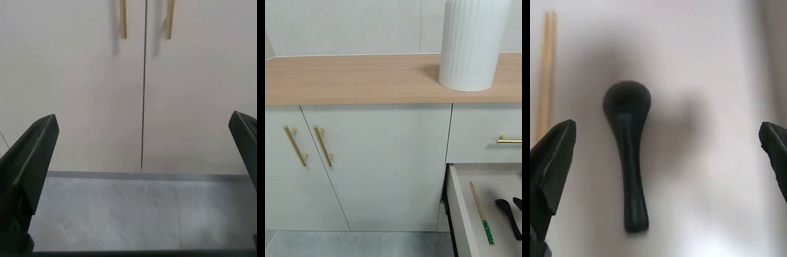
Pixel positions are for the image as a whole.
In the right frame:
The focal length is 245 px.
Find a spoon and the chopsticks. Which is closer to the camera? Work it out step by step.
Spoon: at (628, 161), depth ≈ 23.7 cm
Chopsticks: at (549, 75), depth ≈ 26.4 cm
Comparison: 23.7 < 26.4
Closer to the camera: spoon
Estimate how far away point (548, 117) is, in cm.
25.5
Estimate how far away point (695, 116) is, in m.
0.249
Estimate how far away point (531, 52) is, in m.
0.269
